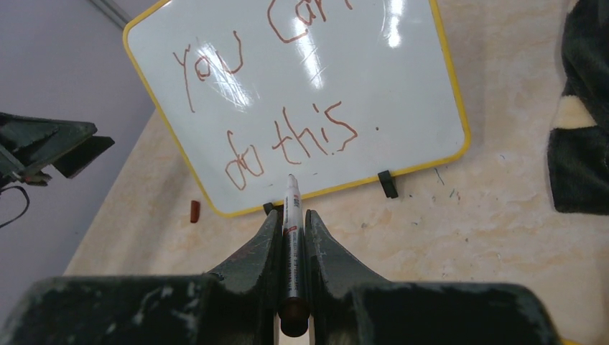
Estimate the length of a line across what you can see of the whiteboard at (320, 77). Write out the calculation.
Actual span ≈ 34.7 cm
Opposite edges: (164, 117), (447, 46)
Span in the image = √((447 − 164)² + (117 − 46)²) = 292 px
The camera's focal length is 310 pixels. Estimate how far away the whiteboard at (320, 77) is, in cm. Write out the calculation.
Distance = focal length × actual span ÷ span in the image = 310 × 34.7 ÷ 292 = 36.8 cm
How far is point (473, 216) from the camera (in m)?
0.32
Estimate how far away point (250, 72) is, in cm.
35.5
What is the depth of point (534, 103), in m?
0.34
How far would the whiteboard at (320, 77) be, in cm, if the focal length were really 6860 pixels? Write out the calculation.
Distance = focal length × actual span ÷ span in the image = 6860 × 34.7 ÷ 292 = 815.2 cm
